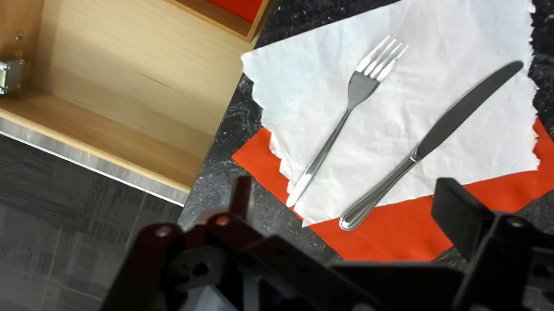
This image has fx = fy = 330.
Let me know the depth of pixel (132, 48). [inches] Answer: 17.8
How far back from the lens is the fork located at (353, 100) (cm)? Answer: 31.1
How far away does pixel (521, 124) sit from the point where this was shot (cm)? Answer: 31.2
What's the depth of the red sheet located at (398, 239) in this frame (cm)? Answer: 38.1
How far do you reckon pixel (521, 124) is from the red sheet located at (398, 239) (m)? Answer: 0.171
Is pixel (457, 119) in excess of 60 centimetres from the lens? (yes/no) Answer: No.
